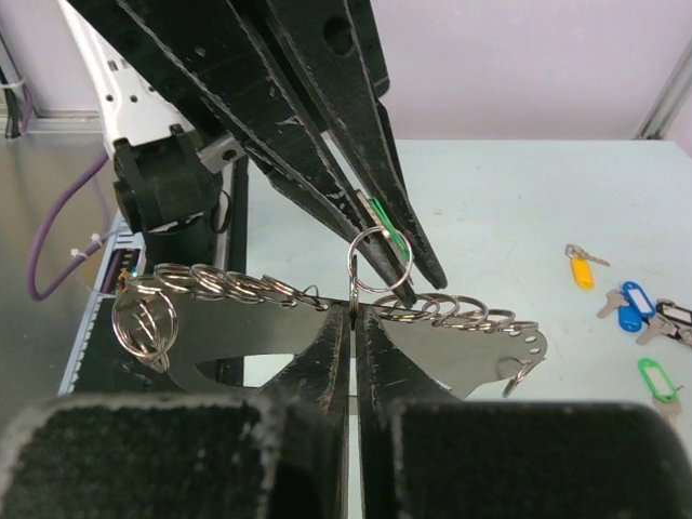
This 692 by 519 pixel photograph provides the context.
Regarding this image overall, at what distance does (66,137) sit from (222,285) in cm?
64.6

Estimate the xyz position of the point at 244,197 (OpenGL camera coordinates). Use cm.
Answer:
(-12.8, 7.9, -59.4)

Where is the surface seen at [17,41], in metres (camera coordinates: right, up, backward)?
(-0.427, 0.283, -0.610)

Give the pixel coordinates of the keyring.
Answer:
(243, 287)

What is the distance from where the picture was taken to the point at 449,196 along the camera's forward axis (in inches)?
24.40

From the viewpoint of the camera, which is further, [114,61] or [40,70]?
[40,70]

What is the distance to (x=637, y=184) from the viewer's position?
0.672m

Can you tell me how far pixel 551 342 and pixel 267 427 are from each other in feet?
1.613

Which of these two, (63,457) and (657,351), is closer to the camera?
(63,457)

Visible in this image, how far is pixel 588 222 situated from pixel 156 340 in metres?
0.600

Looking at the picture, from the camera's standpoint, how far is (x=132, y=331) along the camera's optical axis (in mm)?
143

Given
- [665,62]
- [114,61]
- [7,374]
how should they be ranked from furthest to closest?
[665,62]
[7,374]
[114,61]

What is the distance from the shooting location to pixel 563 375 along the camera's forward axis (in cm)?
44.1

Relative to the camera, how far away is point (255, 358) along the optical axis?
434 millimetres

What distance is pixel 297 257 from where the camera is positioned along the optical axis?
527 mm

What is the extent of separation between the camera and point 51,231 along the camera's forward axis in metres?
0.525

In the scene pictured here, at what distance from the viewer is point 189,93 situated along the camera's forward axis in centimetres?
14.2

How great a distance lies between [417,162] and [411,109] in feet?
0.431
